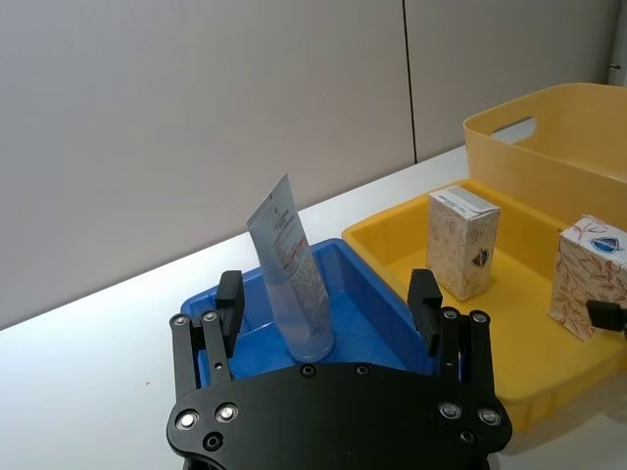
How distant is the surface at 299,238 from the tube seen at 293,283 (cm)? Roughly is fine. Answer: 4
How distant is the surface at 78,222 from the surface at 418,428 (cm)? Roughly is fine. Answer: 53
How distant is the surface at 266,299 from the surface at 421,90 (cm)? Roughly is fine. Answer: 44
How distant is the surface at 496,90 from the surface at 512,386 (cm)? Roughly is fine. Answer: 62
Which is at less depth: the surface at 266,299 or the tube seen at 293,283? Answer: tube seen at 293,283
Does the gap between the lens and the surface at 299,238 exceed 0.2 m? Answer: Yes.
